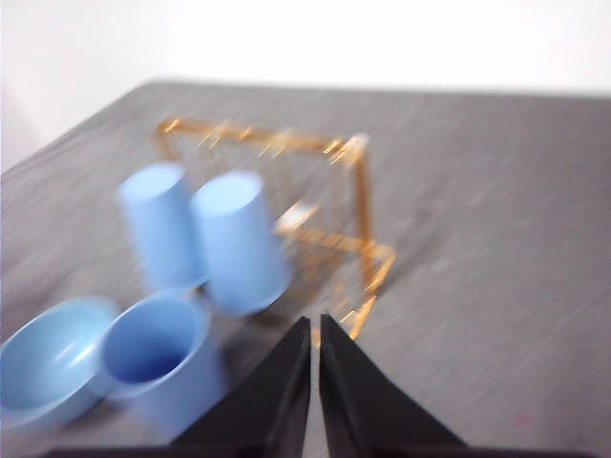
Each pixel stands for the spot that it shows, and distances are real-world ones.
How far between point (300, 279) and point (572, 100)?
0.487m

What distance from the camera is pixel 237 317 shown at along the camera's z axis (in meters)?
0.453

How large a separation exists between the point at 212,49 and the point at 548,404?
33.46 inches

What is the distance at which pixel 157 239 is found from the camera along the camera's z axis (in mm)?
404

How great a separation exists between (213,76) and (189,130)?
58.2 cm

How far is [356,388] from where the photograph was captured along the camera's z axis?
82 mm

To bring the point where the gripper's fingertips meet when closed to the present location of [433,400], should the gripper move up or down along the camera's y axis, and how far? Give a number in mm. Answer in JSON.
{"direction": "down", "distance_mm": 110}

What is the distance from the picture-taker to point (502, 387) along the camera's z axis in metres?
0.347

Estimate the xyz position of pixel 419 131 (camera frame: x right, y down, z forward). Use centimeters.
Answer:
(16.1, -14.6, 65.1)

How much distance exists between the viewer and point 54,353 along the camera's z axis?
432 mm

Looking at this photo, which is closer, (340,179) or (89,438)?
(89,438)

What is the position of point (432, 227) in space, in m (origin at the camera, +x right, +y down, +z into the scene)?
(0.138, 0.000, 0.496)

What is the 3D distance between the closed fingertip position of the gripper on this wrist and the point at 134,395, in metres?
0.219

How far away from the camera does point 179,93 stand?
94.3 centimetres

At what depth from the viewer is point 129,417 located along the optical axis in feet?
1.285

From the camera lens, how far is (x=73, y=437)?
386 millimetres

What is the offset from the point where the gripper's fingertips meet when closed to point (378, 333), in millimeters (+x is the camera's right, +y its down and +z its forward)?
(61, 70, 283)

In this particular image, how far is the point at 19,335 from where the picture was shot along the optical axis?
41.3 cm

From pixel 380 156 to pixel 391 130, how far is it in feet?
0.235

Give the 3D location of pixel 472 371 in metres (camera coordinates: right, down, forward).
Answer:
(0.133, 0.121, 0.362)

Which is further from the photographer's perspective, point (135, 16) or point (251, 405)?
point (135, 16)

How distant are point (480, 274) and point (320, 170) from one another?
281 mm

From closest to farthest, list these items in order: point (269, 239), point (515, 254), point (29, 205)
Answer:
1. point (269, 239)
2. point (515, 254)
3. point (29, 205)

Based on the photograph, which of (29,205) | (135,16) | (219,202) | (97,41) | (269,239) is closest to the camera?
(219,202)

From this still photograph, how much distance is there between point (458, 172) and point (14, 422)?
1.749ft

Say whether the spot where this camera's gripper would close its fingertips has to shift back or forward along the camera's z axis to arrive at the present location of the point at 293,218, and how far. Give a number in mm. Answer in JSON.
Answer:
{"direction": "forward", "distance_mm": 213}

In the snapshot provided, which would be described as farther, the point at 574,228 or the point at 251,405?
the point at 574,228
